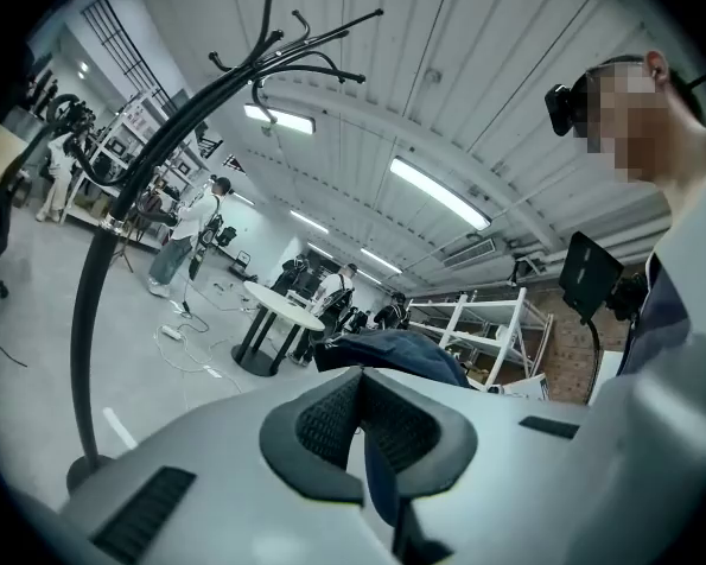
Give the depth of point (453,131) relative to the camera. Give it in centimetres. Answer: 120.3
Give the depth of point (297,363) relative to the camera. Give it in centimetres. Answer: 233.1
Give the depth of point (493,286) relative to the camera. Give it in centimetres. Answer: 241.8
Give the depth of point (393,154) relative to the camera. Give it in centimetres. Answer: 184.7
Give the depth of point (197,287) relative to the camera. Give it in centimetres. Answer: 246.1
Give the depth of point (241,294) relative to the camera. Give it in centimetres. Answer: 355.8
